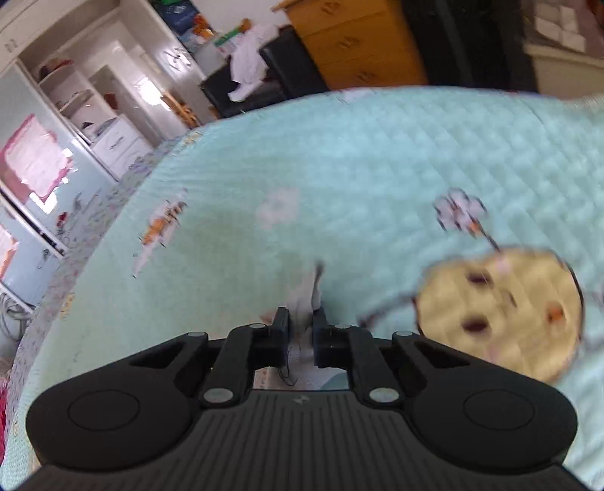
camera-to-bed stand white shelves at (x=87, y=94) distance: 1662 mm.
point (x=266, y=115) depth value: 451 mm.
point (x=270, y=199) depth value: 267 mm.
